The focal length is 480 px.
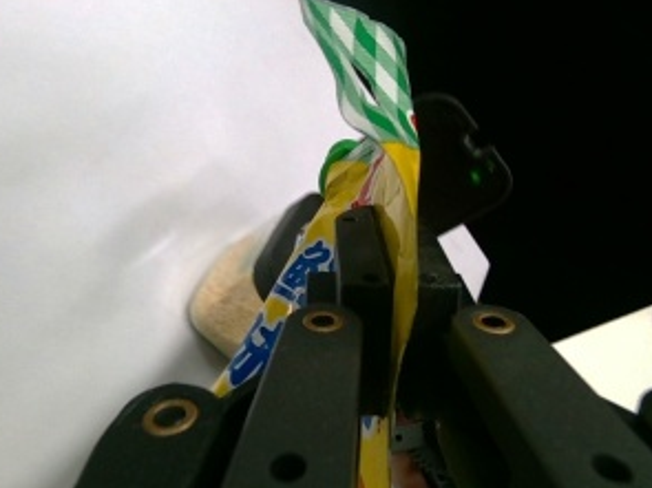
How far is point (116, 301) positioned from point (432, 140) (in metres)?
0.18

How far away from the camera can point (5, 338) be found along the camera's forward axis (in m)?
0.21

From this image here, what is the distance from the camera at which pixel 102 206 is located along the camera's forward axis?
0.26m

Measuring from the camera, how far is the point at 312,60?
45.5cm

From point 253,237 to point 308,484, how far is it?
0.28 m

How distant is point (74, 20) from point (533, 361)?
0.32 metres

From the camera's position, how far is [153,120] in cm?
30.3

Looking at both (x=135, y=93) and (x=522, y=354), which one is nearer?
(x=522, y=354)

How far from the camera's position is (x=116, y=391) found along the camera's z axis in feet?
0.76

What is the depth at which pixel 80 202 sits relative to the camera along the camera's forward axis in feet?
0.83

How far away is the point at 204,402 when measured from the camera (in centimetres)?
6.1

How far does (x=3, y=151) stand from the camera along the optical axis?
0.768 feet

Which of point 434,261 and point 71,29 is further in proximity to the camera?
point 71,29

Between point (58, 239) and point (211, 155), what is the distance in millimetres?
119

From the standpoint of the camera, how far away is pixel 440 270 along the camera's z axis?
3.35 inches

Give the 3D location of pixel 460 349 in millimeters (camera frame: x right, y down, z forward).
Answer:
(20, 16, 72)

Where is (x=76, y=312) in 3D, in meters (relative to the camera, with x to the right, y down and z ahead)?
(-0.121, 0.033, 0.231)

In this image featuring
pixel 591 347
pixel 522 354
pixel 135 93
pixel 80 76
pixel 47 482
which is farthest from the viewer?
pixel 135 93

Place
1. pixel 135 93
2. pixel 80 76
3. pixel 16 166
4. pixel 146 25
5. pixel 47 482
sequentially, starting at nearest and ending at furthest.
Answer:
pixel 47 482
pixel 16 166
pixel 80 76
pixel 135 93
pixel 146 25

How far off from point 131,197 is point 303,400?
245 mm

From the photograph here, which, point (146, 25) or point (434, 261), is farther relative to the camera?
point (146, 25)

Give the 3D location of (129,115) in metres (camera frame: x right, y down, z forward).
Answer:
(-0.120, -0.079, 0.292)

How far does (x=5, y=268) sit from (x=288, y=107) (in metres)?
0.25
